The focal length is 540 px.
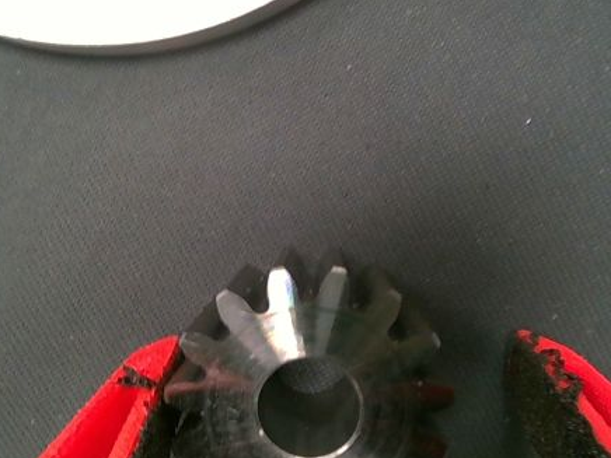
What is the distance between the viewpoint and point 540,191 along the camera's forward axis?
0.330ft

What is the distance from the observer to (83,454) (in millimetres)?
68

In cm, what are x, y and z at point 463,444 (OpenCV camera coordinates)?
(3.0, 4.1, 10.4)

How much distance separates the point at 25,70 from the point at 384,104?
6.8cm

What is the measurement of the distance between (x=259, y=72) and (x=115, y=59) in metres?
0.027

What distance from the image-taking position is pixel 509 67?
9.9 centimetres

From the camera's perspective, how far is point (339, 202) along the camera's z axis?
102 mm

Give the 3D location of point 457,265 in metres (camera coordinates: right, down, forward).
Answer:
(0.029, 0.007, 0.102)

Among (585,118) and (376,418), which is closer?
(376,418)

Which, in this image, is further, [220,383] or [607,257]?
[607,257]

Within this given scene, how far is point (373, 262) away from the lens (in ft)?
0.328

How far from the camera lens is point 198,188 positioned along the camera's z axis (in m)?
0.102

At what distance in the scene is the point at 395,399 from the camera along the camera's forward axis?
0.079m

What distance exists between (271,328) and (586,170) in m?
0.067

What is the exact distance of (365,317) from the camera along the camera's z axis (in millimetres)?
79

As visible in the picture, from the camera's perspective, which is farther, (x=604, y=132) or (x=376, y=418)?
(x=604, y=132)

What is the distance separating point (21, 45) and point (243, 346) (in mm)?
72

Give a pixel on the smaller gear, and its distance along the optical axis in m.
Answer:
(304, 423), 0.085 m
